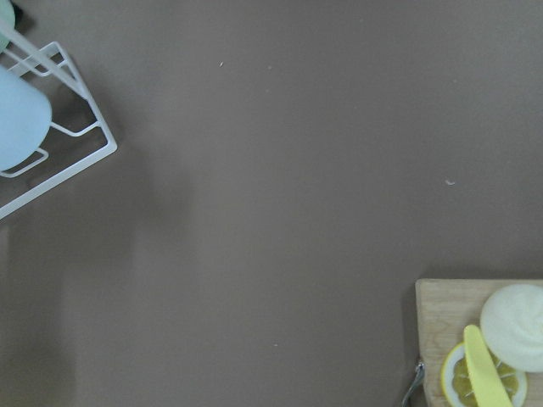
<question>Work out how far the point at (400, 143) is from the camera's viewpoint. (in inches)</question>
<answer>13.5 in</answer>
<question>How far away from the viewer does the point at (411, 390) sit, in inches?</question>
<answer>11.7 in</answer>
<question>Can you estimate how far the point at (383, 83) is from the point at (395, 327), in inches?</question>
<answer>8.4 in</answer>
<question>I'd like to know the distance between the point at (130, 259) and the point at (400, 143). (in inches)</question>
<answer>10.1 in</answer>
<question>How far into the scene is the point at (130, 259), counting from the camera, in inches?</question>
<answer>13.7 in</answer>
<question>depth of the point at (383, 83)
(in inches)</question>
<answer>14.1 in</answer>
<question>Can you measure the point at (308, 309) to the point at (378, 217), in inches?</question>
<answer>3.8 in</answer>
